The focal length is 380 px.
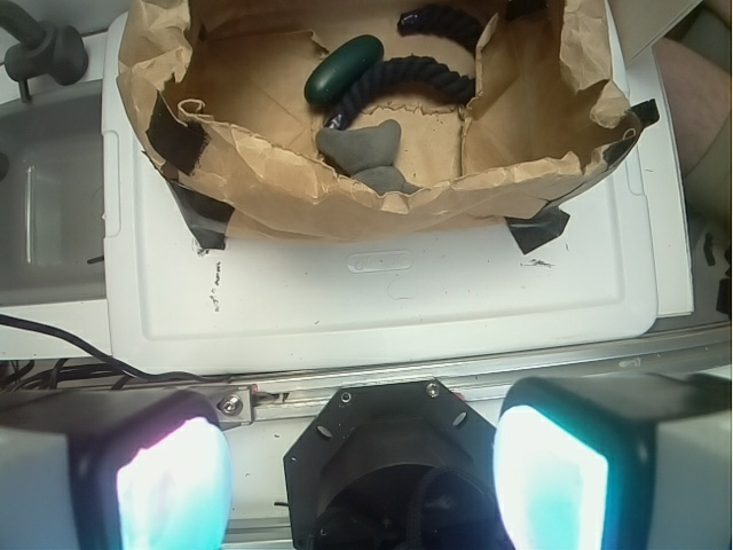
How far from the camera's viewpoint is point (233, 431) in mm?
280

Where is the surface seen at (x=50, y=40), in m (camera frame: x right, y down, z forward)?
(-0.242, -0.195, 0.274)

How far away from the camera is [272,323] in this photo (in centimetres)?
28.0

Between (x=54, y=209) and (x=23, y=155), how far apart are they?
0.202 ft

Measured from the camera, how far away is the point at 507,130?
27.7cm

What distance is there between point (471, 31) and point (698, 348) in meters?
0.299

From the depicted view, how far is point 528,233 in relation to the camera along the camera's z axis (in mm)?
274

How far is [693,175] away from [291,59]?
42.6 cm

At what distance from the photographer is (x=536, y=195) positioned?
181mm

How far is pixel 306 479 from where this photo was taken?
0.822ft

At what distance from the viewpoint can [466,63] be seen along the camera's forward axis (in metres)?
0.280

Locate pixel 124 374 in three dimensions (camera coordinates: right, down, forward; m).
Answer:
(-0.172, 0.072, 0.282)

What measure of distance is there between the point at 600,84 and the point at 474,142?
0.108 metres

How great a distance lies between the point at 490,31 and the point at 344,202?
190mm

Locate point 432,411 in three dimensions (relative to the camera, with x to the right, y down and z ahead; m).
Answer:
(0.058, 0.090, 0.258)

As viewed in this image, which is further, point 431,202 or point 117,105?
point 117,105

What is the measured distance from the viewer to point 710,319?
27.4cm

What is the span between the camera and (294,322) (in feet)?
0.916

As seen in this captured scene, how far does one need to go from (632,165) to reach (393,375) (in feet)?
0.810

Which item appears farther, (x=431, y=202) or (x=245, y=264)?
(x=245, y=264)

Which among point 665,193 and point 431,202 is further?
point 665,193
